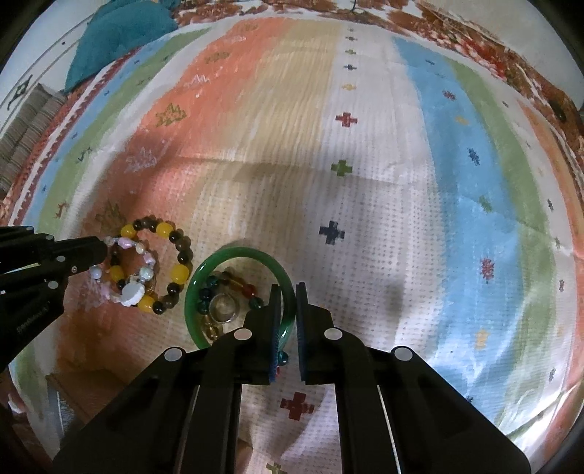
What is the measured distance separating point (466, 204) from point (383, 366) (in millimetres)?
159

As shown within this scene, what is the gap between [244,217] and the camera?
15.2 centimetres

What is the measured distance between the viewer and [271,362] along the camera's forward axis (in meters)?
0.068

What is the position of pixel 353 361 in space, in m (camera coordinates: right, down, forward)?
(0.020, 0.041, 0.064)

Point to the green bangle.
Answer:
(204,276)

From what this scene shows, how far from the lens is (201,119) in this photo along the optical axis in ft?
0.624

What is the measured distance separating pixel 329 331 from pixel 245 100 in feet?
0.723

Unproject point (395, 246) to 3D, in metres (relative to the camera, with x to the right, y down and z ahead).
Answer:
(0.069, 0.005, 0.139)

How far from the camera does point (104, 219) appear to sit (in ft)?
0.507

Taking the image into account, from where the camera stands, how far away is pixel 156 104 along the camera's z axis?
0.206 meters

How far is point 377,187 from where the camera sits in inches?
6.06

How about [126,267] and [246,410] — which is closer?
[246,410]

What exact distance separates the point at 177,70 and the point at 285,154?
0.257 meters

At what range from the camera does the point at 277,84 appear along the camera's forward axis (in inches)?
7.99

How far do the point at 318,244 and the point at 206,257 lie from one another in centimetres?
7.6

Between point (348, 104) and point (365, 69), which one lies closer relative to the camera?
point (348, 104)

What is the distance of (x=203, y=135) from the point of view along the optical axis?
0.182 metres
